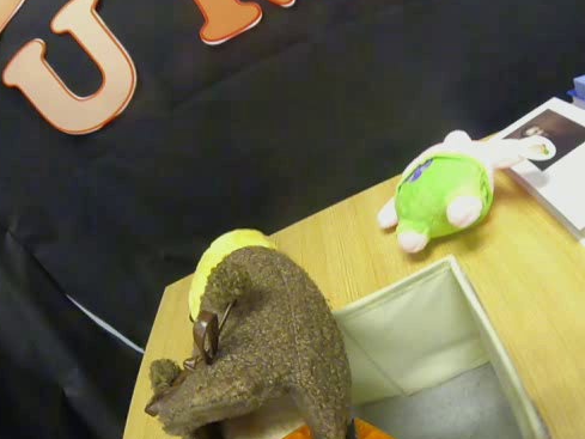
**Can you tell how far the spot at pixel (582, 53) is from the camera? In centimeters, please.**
55.1 cm

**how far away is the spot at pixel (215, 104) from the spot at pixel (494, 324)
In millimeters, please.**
595 mm

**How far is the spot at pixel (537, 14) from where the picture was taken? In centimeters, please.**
52.4 cm

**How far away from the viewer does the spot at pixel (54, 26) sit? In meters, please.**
0.564 m

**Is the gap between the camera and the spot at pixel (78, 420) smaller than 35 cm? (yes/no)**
no

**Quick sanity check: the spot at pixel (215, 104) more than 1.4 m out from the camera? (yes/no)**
no

